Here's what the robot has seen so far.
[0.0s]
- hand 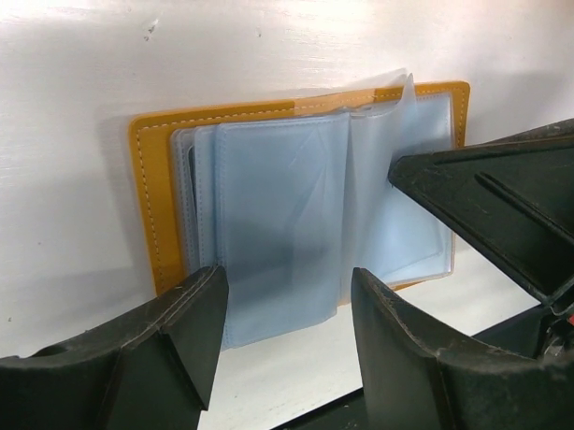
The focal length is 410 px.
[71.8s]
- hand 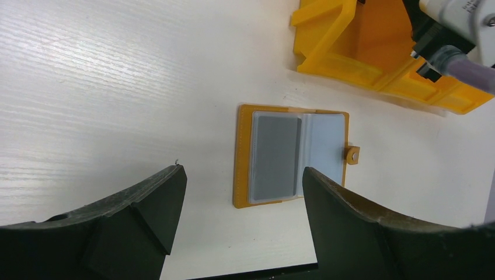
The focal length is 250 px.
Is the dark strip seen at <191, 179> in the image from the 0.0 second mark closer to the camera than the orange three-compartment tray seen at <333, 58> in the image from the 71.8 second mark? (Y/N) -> Y
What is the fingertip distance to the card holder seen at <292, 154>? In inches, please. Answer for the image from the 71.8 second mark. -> 5.6
